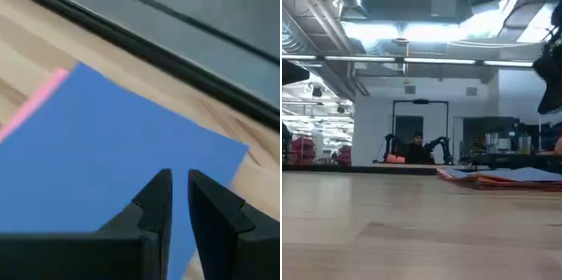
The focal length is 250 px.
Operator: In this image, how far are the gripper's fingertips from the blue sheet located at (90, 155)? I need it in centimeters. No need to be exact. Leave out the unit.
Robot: 19
